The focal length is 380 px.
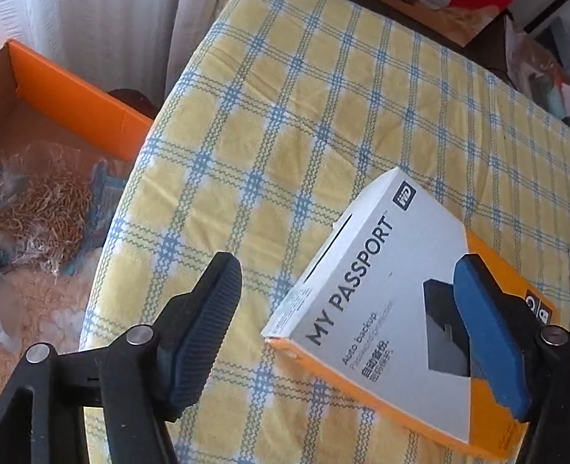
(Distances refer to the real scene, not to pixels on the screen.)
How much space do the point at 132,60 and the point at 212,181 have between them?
274 millimetres

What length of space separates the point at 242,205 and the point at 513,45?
684mm

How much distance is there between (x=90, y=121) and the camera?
10.52 inches

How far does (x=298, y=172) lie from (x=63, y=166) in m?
0.21

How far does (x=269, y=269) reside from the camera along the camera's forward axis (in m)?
0.18

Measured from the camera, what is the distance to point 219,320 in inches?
3.90

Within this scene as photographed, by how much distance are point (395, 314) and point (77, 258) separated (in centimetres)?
24.0

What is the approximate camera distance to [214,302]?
96 mm

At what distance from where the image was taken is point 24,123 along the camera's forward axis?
27.0cm

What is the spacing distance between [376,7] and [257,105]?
0.47 metres

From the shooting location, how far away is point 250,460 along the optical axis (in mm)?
156

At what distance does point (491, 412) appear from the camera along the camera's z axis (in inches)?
6.00

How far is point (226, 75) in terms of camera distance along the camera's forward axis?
0.20m

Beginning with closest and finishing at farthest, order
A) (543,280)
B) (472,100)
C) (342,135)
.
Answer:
1. (342,135)
2. (543,280)
3. (472,100)

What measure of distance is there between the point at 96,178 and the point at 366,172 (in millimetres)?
228

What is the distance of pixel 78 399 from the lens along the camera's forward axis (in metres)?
0.07

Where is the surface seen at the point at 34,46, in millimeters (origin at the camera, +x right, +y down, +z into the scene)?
(-234, -146, 254)

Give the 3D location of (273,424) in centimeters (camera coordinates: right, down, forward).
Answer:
(-0.9, 9.2, 16.4)

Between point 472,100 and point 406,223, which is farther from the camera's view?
point 472,100

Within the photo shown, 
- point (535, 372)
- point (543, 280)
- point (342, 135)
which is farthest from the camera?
point (543, 280)

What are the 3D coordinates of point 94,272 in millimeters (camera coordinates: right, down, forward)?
(-152, 38, 275)

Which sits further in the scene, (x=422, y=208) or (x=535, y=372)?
(x=422, y=208)

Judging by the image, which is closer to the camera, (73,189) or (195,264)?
(195,264)
